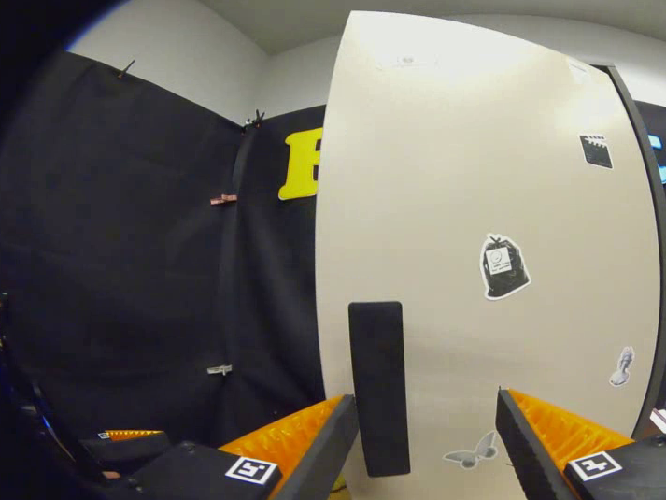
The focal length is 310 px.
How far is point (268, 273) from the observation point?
3.232ft

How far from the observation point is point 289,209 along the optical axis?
1.00 metres

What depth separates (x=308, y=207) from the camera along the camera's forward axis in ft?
3.20

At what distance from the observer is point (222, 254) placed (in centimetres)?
104.3

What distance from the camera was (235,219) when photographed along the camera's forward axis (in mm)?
1052

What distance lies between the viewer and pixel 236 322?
99.8 centimetres

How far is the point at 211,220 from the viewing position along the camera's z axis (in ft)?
3.47

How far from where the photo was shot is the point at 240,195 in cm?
109.7

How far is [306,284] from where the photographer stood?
3.080 feet

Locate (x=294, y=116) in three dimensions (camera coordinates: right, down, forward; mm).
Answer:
(-186, -590, 1084)
